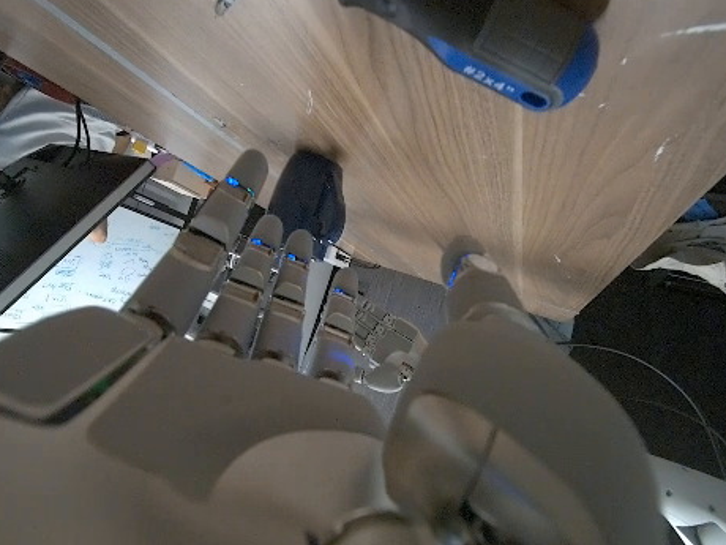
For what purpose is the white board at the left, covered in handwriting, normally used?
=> It is normally used for writing and drawing notes that can be erased later.
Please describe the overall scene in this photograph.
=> A grey robotic hand with small blue lights on its fingers reaches over a surface with a wood-grain finish. A black and blue handle and a dark rounded object rest on the surface. A whiteboard with handwriting, cables and other equipment are visible in the background.
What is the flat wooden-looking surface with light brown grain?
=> A tabletop.
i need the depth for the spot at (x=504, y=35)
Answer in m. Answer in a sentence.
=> From where the picture was taken, the spot at (x=504, y=35) is about 0.14 metres away.
